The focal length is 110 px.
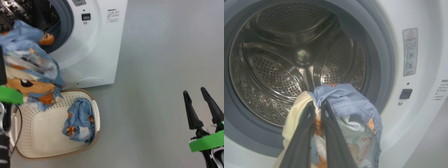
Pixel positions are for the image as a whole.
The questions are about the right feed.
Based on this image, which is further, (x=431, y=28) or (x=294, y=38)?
(x=294, y=38)

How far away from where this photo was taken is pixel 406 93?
0.24 metres

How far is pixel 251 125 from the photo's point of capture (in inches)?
8.63

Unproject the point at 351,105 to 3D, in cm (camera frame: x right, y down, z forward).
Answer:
(1.5, 2.1, 11.2)

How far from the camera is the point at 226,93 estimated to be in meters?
0.18

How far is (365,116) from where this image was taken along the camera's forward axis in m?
0.12

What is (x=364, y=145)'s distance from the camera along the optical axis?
0.15 meters

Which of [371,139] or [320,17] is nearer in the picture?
[371,139]

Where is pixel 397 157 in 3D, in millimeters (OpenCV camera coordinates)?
(168, 202, 319)

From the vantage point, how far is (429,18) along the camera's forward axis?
0.18 m

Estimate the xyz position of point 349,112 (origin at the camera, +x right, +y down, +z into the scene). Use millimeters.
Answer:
(13, 27, 108)

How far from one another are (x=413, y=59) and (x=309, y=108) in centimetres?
20.8

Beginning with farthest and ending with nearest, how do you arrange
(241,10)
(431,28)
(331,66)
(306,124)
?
(331,66)
(431,28)
(241,10)
(306,124)

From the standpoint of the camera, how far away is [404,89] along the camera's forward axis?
0.785ft

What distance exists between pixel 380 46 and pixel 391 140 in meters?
0.22

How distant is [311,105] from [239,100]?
22.8 cm

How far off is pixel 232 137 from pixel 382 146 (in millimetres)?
327

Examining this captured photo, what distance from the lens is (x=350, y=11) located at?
0.502 ft

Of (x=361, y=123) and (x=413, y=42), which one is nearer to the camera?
(x=361, y=123)

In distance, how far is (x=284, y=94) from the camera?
515 millimetres

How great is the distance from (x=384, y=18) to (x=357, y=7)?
1.76 inches

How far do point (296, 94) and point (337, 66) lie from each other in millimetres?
234

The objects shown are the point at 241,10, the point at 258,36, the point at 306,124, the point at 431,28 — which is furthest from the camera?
the point at 258,36
